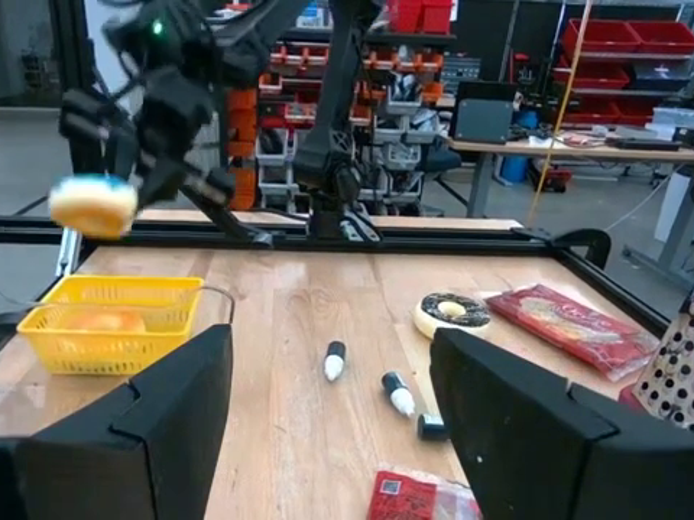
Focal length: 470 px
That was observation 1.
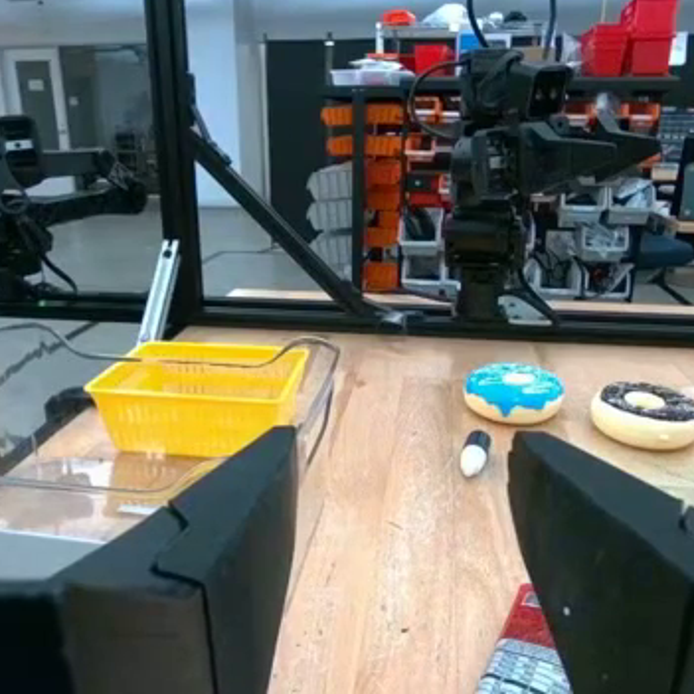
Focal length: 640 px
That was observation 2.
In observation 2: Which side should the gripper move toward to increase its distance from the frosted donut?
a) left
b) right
a
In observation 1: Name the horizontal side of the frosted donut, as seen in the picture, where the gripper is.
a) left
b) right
b
